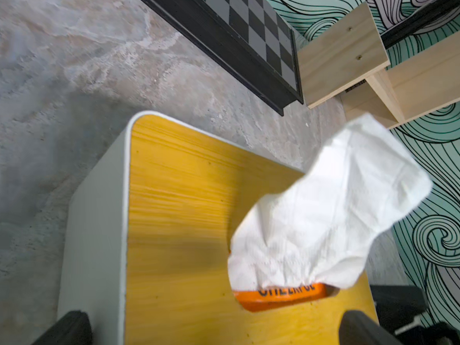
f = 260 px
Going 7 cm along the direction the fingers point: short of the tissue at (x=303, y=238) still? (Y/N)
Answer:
N
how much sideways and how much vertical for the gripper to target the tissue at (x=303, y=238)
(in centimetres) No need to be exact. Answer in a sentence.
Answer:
4 cm right and 1 cm up should do it.
